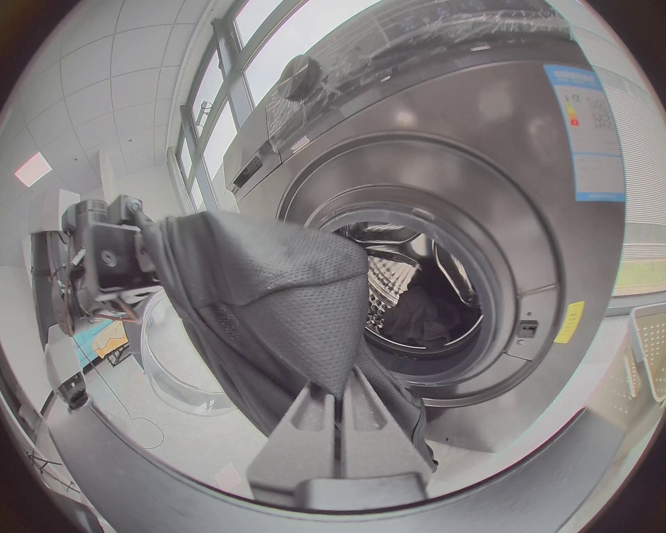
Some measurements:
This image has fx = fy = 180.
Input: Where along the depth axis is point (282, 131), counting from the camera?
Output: About 0.200 metres.
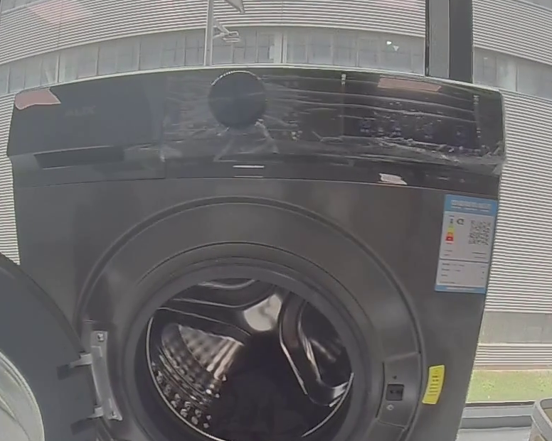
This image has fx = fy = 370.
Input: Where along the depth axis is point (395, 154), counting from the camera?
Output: About 0.387 metres.
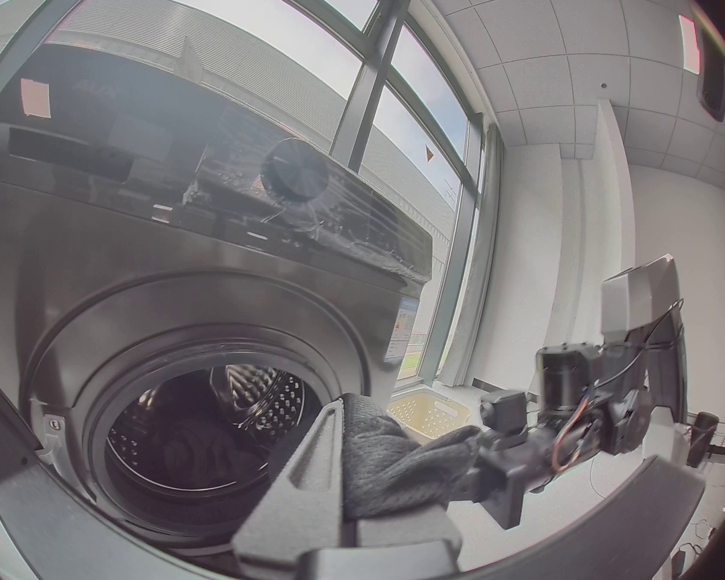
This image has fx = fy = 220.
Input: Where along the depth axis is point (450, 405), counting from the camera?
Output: About 0.883 metres.
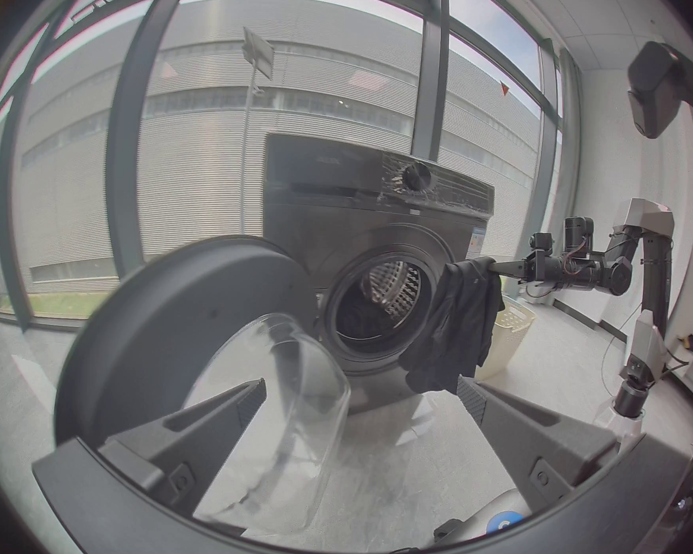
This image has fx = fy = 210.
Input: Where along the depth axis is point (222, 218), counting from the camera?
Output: About 0.840 metres.
